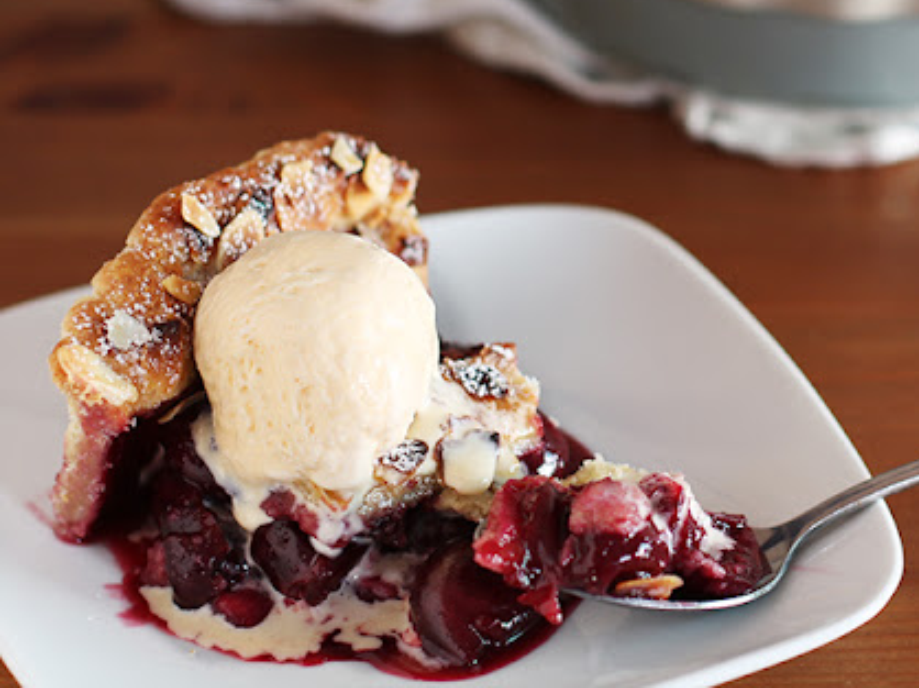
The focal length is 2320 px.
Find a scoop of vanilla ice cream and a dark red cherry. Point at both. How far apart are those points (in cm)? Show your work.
Scoop of vanilla ice cream: at (313, 359), depth ≈ 44.6 cm
Dark red cherry: at (467, 609), depth ≈ 44.0 cm
Offset in the image plane ≈ 5.6 cm
Depth offset = 44.6 - 44.0 = 0.6 cm
Distance = sqrt(offset in the image plane^2 + depth offset^2) = sqrt(5.6^2 + 0.6^2) = 5.6 cm
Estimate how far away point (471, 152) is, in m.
0.631
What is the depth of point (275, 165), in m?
0.491
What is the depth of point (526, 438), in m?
0.469
